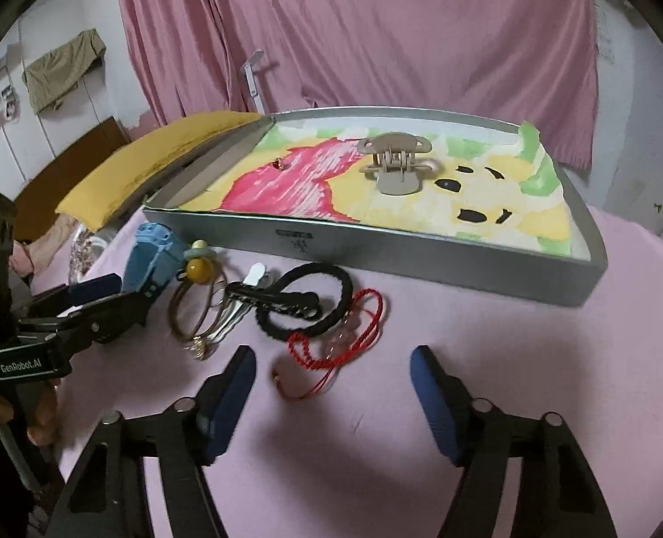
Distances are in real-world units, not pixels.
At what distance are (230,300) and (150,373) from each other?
0.073 metres

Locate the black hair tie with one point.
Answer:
(346, 291)

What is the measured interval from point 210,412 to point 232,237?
0.132 metres

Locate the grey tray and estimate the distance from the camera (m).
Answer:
[418, 256], 0.132 m

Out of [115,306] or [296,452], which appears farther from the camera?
[115,306]

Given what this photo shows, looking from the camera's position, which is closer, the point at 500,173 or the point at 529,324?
the point at 529,324

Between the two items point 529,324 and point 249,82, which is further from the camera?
point 249,82

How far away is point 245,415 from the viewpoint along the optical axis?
114mm

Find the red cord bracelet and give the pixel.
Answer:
(338,340)

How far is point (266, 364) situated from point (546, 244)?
0.190 meters

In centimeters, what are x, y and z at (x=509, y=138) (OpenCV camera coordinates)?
(20.9, -15.6, 24.6)

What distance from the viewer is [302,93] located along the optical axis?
3.598 ft

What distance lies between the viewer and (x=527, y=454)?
2.06 inches

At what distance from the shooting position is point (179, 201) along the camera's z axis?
0.779 feet

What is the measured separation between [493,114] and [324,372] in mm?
1150

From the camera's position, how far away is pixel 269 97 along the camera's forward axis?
1.150 meters

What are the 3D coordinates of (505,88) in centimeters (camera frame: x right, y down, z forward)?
(65.3, -69.2, 70.3)

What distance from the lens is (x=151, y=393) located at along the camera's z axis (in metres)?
0.125

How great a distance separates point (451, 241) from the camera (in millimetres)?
115

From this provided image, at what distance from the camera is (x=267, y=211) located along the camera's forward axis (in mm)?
205

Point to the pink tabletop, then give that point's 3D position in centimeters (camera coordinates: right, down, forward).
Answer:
(484, 358), at (7.5, 4.3, 11.4)

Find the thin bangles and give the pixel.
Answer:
[195, 314]
